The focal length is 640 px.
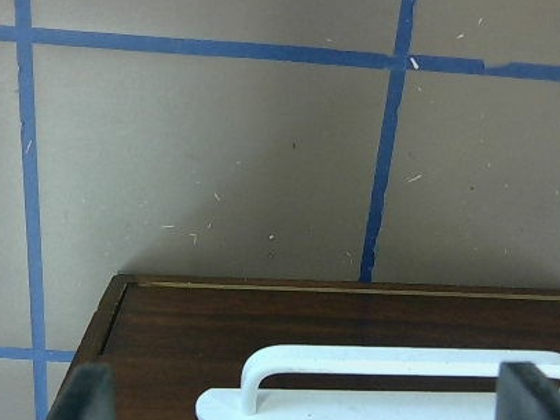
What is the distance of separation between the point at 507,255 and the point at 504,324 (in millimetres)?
60

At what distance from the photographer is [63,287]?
1.523 feet

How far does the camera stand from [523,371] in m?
0.14

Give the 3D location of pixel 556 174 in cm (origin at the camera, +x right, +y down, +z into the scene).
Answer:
(19.0, -2.5, 44.8)

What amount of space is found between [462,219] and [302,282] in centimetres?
12.2

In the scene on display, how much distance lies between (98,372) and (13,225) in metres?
0.34

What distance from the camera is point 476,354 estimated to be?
1.026ft

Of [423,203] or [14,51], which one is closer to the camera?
[14,51]

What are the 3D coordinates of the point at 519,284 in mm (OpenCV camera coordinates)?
(175, 55, 478)

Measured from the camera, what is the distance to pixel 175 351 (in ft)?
1.22

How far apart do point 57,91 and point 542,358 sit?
0.33 metres

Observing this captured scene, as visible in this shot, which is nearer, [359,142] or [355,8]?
[355,8]

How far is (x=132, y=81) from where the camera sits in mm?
415

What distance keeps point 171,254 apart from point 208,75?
0.426 feet

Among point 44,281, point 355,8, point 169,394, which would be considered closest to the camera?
point 169,394

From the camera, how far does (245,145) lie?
0.43 meters

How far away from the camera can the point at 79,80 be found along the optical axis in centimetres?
41.4

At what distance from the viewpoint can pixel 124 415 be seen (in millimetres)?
315

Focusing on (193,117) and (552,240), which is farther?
(552,240)

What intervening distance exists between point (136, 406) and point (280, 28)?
242mm

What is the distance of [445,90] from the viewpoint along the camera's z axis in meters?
0.42

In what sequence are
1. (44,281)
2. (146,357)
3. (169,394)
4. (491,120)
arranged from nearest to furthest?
(169,394) → (146,357) → (491,120) → (44,281)

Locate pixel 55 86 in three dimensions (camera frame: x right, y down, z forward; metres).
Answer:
(-0.146, -0.081, 0.415)
